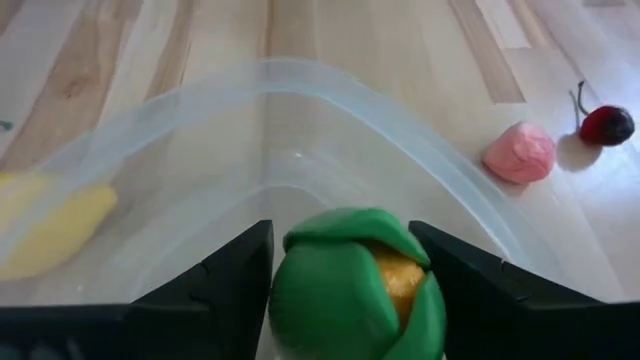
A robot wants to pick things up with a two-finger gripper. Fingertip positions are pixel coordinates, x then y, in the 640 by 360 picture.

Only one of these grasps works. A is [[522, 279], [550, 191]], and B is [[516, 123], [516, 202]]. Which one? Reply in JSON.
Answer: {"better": "B", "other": "misses"}

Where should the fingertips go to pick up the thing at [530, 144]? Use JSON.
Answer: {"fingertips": [[476, 132], [562, 193]]}

